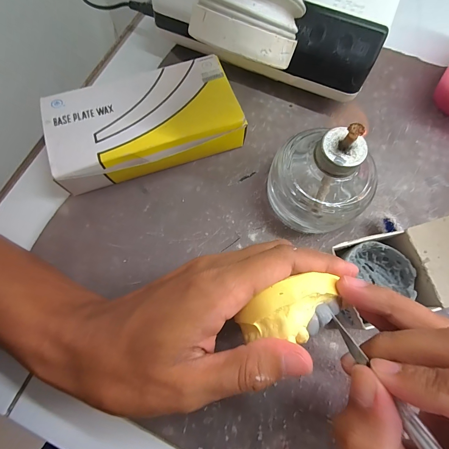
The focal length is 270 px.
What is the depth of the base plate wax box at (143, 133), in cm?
22.9
